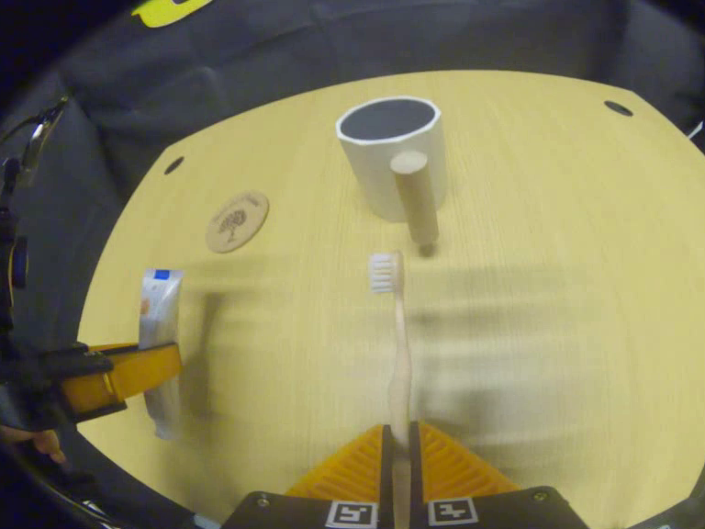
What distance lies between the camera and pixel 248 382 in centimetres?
23.6

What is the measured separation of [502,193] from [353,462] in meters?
0.281

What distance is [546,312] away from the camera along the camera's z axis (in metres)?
0.191

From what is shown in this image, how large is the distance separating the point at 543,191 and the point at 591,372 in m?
0.202

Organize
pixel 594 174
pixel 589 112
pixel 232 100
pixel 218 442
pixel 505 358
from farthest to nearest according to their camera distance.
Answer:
pixel 232 100 > pixel 589 112 > pixel 594 174 > pixel 218 442 > pixel 505 358

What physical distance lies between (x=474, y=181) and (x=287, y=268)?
0.212 meters

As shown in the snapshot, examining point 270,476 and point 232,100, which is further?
point 232,100

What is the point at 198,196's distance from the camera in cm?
40.8

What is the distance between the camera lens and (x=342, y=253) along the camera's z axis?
27.4cm

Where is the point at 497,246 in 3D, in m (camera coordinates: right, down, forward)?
(0.124, -0.020, 0.233)

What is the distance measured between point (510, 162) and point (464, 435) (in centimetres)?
30.9

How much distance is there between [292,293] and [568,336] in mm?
240

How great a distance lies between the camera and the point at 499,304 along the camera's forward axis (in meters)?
0.207

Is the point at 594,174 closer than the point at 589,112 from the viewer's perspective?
Yes

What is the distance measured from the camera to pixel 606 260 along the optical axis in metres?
0.192

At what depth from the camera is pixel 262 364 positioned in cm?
24.1

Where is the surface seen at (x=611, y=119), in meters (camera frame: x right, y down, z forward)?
(0.382, -0.280, 0.271)

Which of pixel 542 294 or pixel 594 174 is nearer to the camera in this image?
pixel 542 294

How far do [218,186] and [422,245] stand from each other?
1.071ft

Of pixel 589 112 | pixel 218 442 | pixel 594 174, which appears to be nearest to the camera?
pixel 218 442

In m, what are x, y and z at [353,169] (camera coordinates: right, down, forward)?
(-0.001, -0.090, 0.237)

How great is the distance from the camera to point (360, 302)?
244mm

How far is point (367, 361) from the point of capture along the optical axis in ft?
0.711
